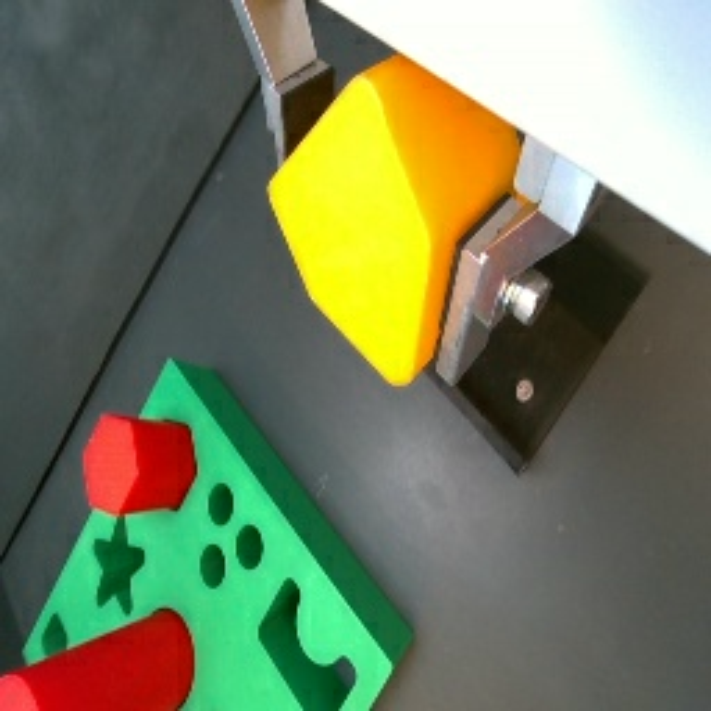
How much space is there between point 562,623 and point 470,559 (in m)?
0.058

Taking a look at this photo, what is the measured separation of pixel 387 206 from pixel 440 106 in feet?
0.073

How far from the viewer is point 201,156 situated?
0.395 meters

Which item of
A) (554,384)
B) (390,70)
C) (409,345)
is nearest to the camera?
(390,70)

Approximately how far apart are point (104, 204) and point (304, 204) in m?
0.329

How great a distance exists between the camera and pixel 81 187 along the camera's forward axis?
37.7cm

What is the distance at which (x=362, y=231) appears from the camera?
0.396 feet

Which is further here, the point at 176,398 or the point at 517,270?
the point at 176,398

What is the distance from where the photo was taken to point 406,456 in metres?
0.306

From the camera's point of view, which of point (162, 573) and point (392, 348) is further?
point (162, 573)

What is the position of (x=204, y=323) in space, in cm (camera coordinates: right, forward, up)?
(-12.8, 39.0, 2.4)

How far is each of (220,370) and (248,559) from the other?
0.130 metres

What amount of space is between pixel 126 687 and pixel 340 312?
0.225 metres

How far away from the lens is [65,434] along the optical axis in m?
0.444

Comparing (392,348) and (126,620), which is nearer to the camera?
(392,348)

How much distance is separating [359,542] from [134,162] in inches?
12.23

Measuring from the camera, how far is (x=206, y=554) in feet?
1.008

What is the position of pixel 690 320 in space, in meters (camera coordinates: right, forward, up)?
(0.199, 0.250, 0.016)

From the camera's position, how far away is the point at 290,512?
0.956 ft

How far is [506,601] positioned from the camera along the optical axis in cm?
27.0

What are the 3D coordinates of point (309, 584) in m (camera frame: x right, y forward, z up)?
(-0.023, 0.269, -0.105)

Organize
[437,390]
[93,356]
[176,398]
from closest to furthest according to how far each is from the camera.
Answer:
[437,390] < [176,398] < [93,356]

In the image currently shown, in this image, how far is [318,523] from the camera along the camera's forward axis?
307mm
